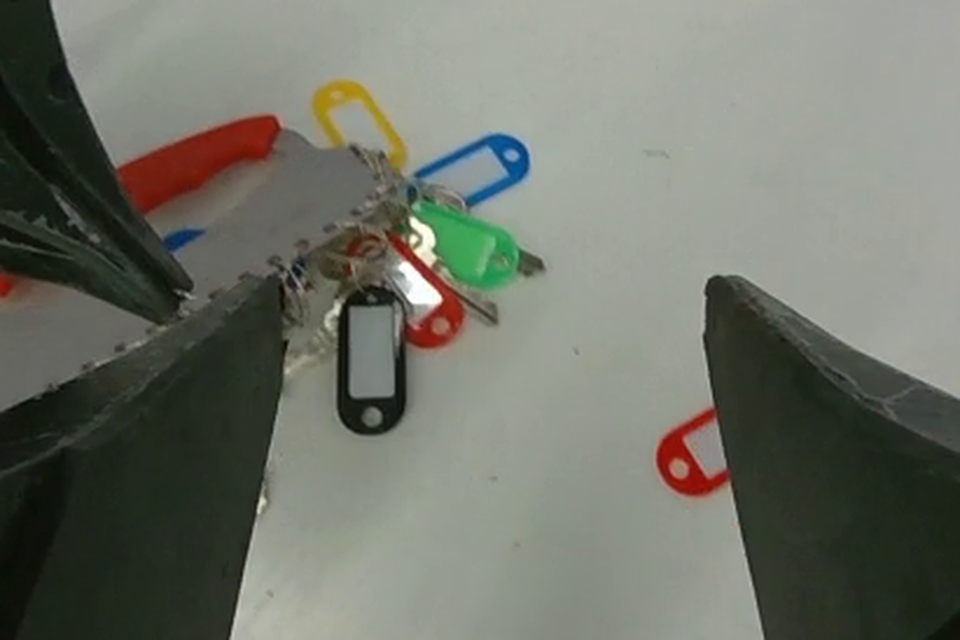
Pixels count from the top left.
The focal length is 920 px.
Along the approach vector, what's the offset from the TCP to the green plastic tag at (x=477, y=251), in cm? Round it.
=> About 10 cm.
